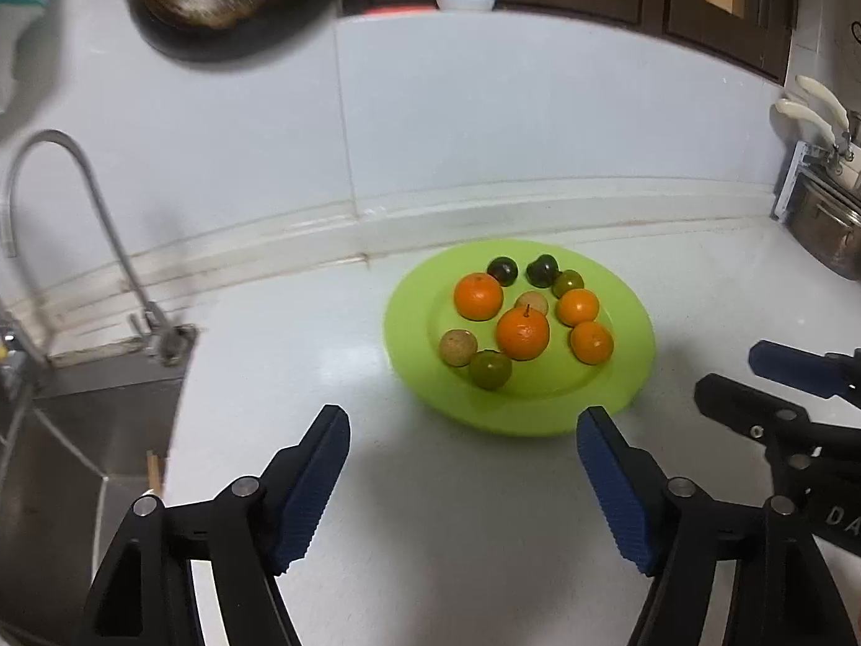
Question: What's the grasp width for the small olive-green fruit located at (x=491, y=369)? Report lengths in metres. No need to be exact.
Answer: 0.03

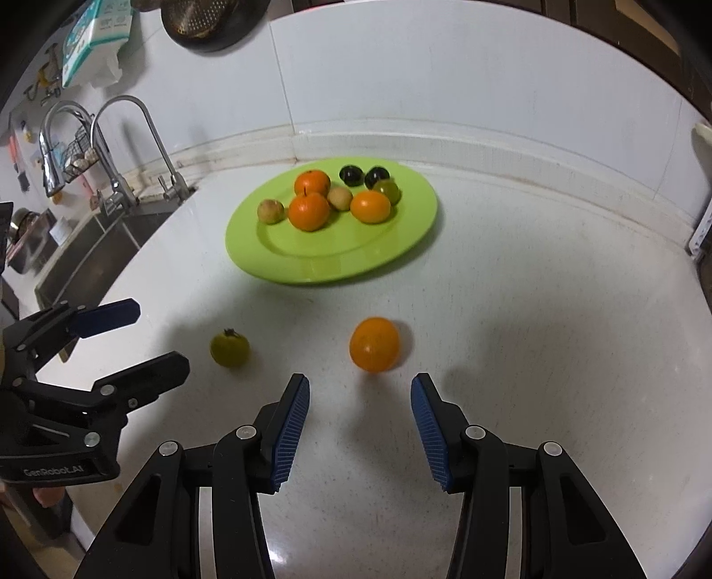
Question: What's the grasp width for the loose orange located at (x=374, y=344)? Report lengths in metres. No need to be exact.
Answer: 0.03

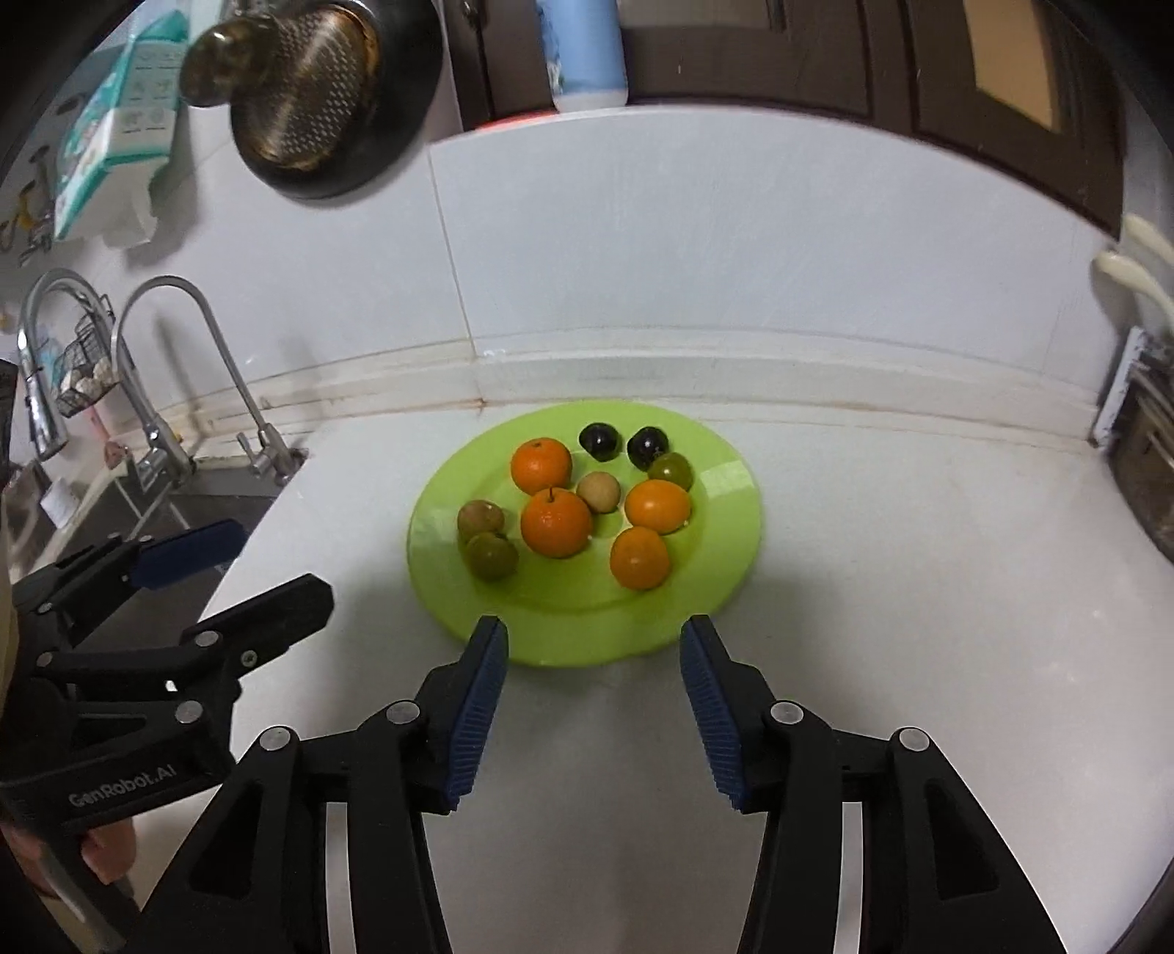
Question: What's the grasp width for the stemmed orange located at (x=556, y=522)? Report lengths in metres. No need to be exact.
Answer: 0.04

